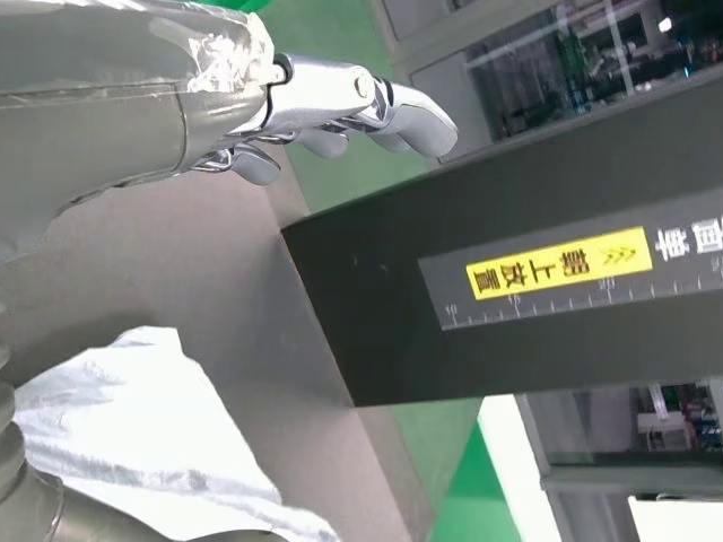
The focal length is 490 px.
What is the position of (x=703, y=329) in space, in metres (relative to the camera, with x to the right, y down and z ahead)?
(0.159, 0.027, 0.236)

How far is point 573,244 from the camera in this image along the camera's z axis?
0.815 feet

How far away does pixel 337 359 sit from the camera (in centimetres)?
34.5

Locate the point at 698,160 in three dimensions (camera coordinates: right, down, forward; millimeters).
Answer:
(142, -47, 214)

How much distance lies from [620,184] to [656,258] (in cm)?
3.8

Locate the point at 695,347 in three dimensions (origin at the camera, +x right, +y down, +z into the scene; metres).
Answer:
(0.158, 0.036, 0.240)

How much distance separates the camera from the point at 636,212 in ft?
0.76

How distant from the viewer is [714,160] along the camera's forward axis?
21.2 centimetres

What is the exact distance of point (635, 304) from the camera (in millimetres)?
245

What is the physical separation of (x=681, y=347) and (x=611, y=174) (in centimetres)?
9.1

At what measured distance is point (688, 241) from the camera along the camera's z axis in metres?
0.23

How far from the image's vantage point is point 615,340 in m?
0.26

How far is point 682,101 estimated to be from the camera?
0.689ft

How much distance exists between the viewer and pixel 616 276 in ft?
0.80

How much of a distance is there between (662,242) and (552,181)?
56 mm
